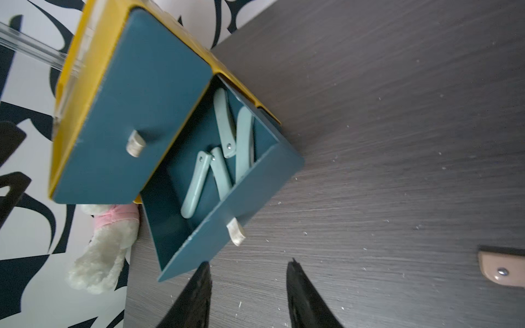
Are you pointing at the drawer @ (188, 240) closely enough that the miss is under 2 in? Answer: no
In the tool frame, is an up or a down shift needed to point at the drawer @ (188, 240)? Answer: down
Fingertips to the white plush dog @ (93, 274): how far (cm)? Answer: approximately 43.8 cm
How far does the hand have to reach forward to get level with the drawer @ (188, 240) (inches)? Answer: approximately 2.3 in
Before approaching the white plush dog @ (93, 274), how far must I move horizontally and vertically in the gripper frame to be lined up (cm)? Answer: 31.7 cm left; 25.1 cm down
